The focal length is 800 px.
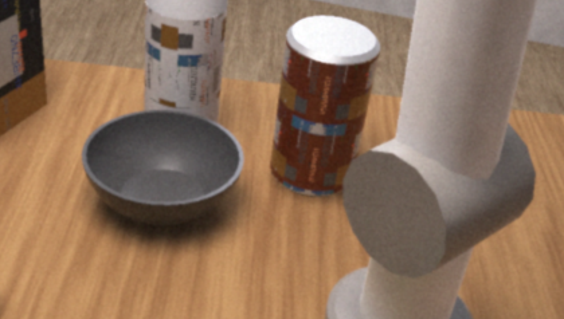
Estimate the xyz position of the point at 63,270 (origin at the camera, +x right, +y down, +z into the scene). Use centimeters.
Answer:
(-14.0, 7.1, 51.1)

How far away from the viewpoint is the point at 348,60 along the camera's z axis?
1.741 feet

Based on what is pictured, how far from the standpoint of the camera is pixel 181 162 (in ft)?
1.978

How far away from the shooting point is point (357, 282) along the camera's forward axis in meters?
0.483

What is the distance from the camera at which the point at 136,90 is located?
69.5 centimetres

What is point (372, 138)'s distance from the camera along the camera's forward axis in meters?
0.675

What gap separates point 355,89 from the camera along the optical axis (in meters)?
0.546

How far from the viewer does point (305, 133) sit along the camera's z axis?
565 millimetres

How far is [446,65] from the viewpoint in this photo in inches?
13.76

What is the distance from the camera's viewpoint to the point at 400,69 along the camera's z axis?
99.37 inches
